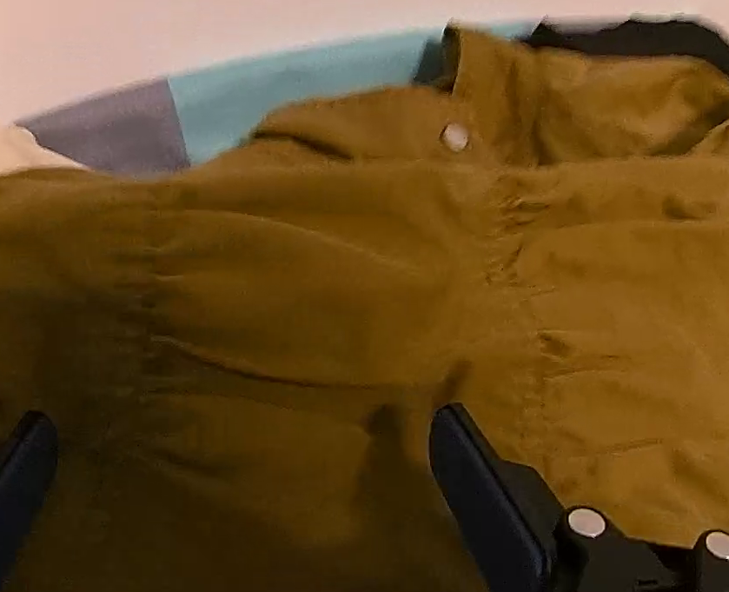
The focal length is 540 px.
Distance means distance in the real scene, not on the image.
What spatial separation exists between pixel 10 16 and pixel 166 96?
0.095m

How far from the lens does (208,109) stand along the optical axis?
263 millimetres

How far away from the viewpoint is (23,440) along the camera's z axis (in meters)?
0.081

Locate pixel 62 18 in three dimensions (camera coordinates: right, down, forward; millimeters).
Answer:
(-142, -138, 204)

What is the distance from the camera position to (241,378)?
11.9cm

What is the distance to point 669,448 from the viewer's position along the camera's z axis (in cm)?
14.9

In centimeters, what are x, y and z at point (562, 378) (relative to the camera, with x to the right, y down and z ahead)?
(6.1, 2.5, 15.4)

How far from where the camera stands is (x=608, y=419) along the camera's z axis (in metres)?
0.151

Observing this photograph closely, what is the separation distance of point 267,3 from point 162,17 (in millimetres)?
57

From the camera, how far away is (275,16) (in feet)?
0.852

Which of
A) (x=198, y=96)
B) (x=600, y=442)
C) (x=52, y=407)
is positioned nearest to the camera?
(x=52, y=407)

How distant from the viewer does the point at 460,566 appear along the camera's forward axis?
0.122m

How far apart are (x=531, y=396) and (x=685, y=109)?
9.80 inches

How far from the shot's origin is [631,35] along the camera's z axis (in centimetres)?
33.6

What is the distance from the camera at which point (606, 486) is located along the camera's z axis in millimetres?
139

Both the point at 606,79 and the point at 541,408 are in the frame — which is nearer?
the point at 541,408

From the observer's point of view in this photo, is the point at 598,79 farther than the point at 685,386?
Yes

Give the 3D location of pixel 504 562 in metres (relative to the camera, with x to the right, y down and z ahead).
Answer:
(0.025, 0.043, 0.079)

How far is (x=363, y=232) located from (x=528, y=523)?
0.297ft

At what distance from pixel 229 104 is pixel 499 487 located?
0.801 ft

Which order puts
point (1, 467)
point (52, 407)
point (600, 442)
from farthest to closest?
point (600, 442), point (52, 407), point (1, 467)

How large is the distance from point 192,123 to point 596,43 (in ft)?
0.906
